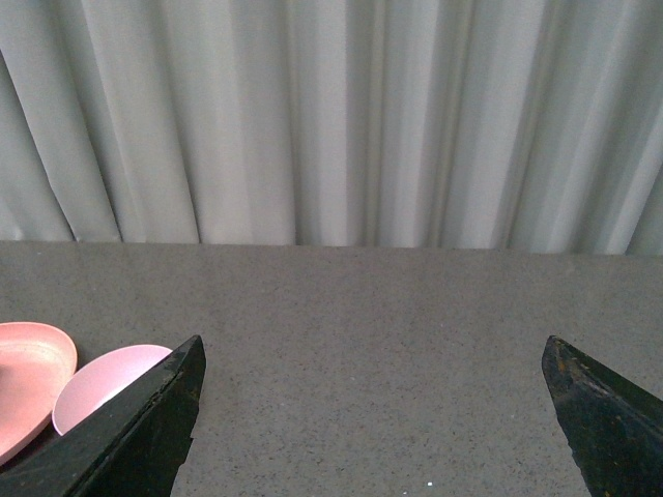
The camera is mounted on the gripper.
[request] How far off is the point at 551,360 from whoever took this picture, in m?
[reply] I'd estimate 0.096 meters.
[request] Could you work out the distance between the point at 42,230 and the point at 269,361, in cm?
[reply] I'd say 55.0 centimeters.
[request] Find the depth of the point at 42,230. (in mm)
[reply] It's 748 millimeters away.
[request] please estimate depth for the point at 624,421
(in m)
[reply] Roughly 0.075 meters from the viewpoint.
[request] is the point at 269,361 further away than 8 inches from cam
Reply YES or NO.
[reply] YES.
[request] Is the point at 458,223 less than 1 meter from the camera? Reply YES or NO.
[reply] YES.
